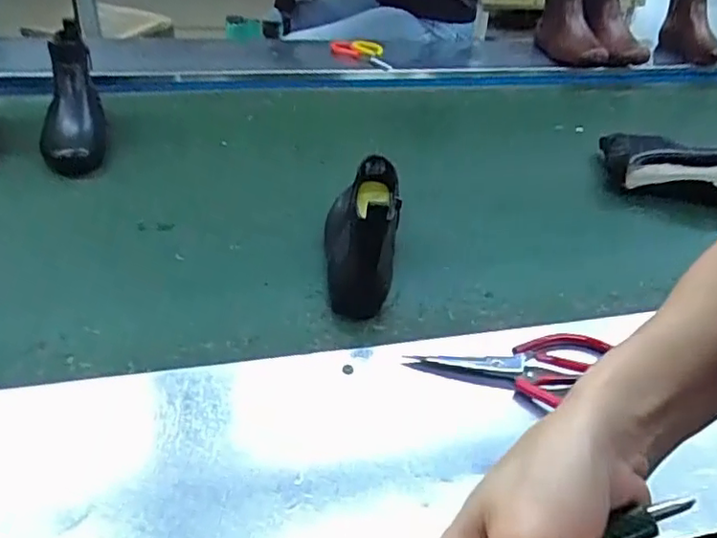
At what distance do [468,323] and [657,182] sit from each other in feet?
1.41

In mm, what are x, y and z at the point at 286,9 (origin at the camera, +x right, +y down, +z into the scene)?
(-180, -652, 1547)

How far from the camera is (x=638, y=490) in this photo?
245 millimetres

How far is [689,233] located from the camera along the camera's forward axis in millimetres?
855

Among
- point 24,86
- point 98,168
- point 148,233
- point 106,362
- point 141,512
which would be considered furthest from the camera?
point 24,86

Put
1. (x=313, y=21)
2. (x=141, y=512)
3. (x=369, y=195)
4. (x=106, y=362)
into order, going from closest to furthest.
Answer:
(x=141, y=512), (x=106, y=362), (x=369, y=195), (x=313, y=21)

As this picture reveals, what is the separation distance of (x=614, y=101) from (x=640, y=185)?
1.265 ft

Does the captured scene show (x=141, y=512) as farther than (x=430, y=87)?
No

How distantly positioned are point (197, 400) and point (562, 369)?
32.1 cm

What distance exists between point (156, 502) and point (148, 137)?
0.68 metres

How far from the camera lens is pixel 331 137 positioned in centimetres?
132.7

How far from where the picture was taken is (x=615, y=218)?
34.10 inches

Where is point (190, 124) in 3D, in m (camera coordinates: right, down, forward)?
(-0.269, -0.231, 0.991)

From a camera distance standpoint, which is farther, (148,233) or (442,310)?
(148,233)

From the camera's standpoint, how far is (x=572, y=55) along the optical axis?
1328mm

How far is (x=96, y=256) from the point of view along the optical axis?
705 mm

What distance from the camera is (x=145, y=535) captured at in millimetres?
421

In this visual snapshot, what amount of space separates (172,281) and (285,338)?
15.0 cm

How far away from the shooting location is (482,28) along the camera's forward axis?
2.04 metres

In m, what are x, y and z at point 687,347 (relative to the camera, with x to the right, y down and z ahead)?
(0.156, 0.037, 0.289)

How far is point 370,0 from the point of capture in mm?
1655

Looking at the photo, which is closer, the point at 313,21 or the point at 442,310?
the point at 442,310

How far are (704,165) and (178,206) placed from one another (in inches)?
28.58
